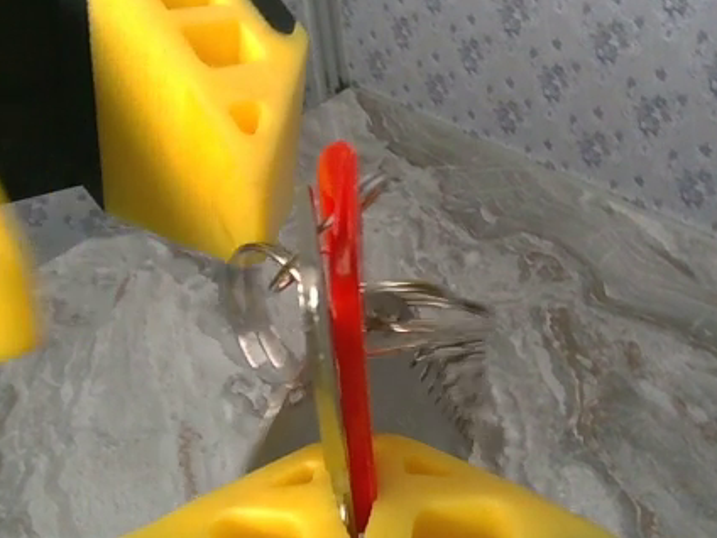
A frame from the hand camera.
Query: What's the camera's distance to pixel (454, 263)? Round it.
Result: 0.68 m.
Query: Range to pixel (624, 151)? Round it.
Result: 0.71 m.
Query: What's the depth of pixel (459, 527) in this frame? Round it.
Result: 0.07 m.
